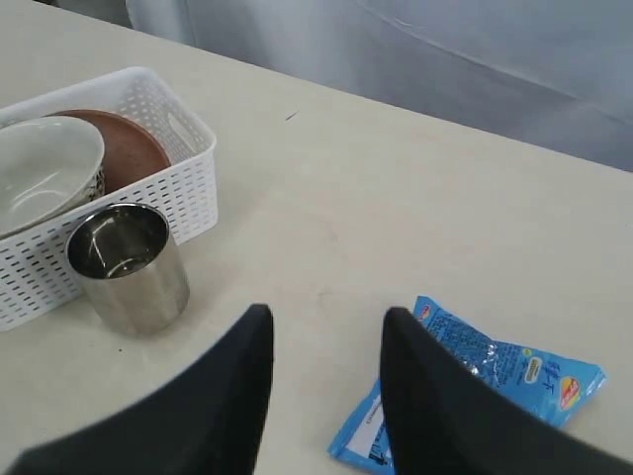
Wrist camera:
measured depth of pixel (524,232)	42.8 centimeters
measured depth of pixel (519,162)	48.7 centimeters
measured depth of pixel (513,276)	39.8 centimeters
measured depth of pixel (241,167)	48.5 centimeters
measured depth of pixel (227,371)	8.3 centimeters
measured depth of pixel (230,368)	8.4 centimeters
